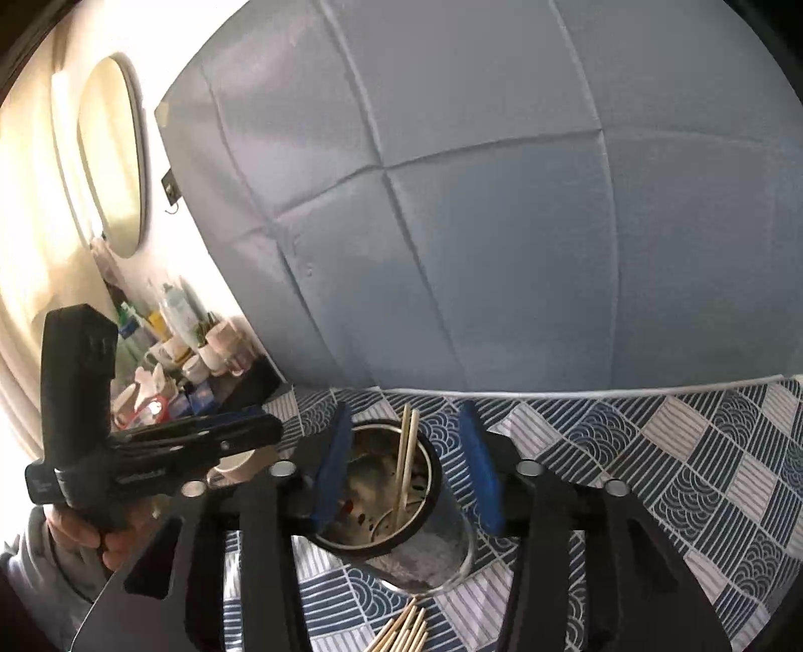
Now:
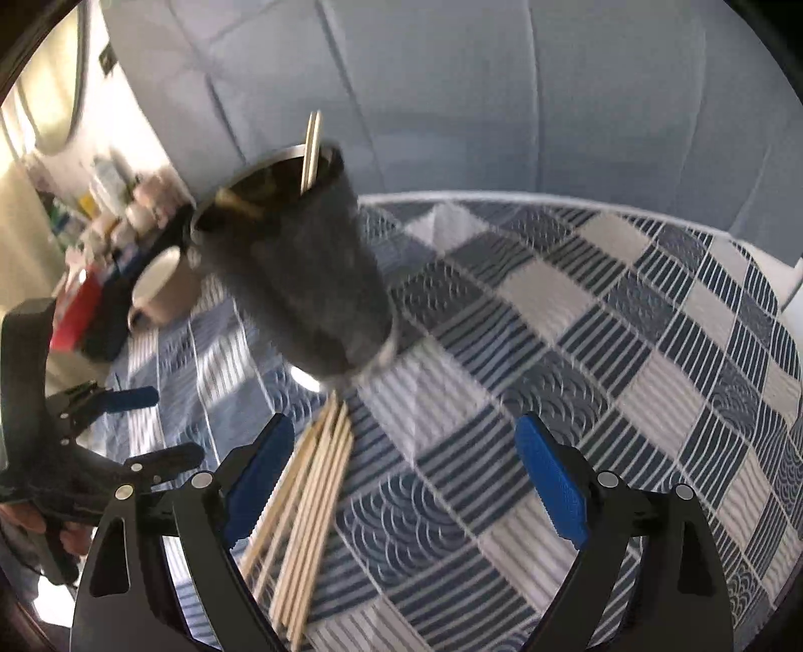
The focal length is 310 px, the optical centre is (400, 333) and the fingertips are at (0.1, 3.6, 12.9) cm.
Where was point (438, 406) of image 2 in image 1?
[499, 614]
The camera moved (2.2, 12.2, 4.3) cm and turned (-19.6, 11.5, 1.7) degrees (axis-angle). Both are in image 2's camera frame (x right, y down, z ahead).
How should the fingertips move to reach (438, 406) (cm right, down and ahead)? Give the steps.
In image 1: (499, 614)
Lens distortion: too large to triangulate
Depth by eye ≈ 22.8 cm
Right of the camera ≈ 2.9 cm
Down from the camera ≈ 5.6 cm
Offset = (right, down, depth) − fingertips = (2.9, 5.6, 22.8) − (0.1, 3.6, 12.9) = (2.8, 2.0, 9.9) cm
Between the fingers? no
